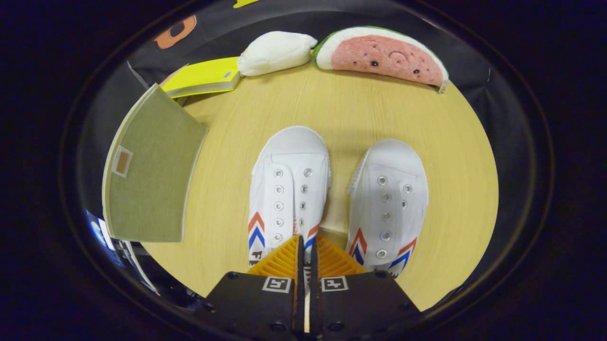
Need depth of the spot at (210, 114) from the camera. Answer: About 10.0 inches.
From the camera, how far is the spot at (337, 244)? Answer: About 6.1 inches.
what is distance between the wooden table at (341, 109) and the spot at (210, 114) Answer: About 10.5 inches.
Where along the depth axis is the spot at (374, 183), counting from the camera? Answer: About 5.0 inches.
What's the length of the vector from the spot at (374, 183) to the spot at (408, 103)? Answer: About 8.3 inches.
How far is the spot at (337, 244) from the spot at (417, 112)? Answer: About 10.7 inches.
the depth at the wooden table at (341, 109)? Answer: About 8.3 inches.
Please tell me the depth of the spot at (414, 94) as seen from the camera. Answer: About 8.2 inches.
